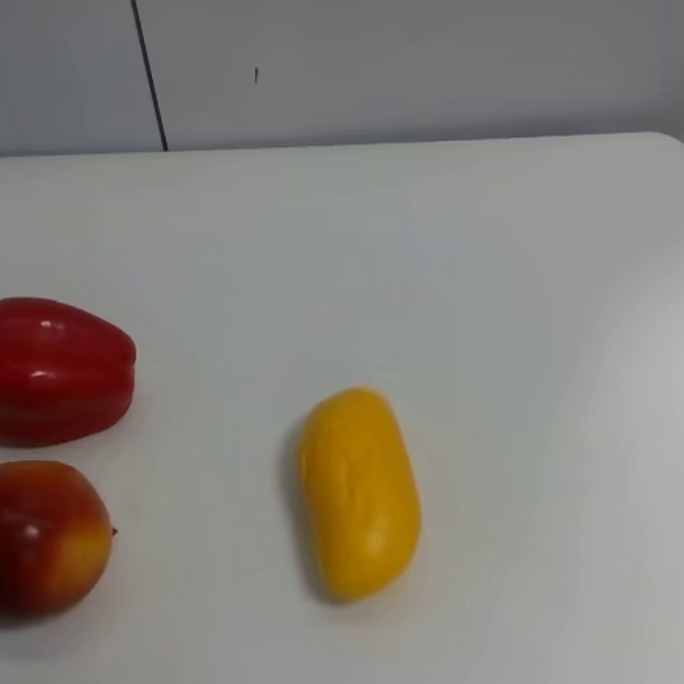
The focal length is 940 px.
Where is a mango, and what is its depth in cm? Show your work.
Location: (357, 493)
Endpoints: (337, 393), (378, 592)
Size in the image = sqrt((378 - 337)^2 + (592 - 393)^2) = 203 px
Real size: about 11.1 cm
Depth = focal length * real size / size in the image = 940 * 11.1 / 203 = 51.4 cm
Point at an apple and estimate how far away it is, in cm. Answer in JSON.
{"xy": [25, 537], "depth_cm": 43.5}
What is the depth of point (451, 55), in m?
0.66
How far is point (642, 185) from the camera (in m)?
0.68
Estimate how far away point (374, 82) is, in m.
0.68
